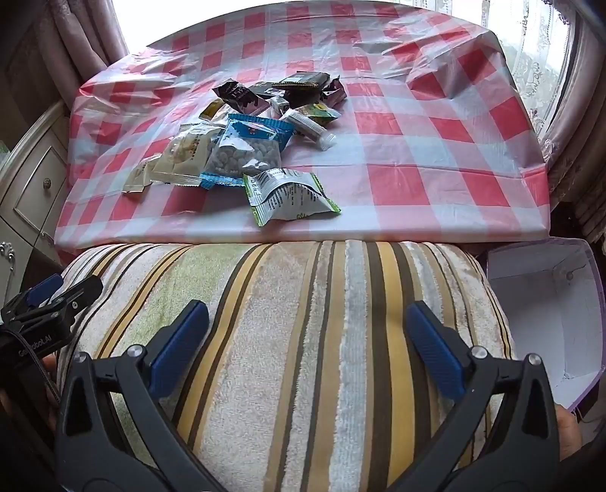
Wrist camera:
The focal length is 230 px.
[INFO] the spot at pixel x=339, y=404 distance from viewpoint: 7.3cm
[INFO] distance camera to the spot at pixel x=273, y=429: 6.5cm
[INFO] depth at the spot at pixel x=180, y=223: 21.0cm
[INFO] the spot at pixel x=148, y=198–the spot at pixel x=273, y=429 distance: 28.9cm
[INFO] camera range to the spot at pixel x=310, y=262: 13.5cm
[INFO] depth reading for the spot at pixel x=148, y=198: 24.6cm
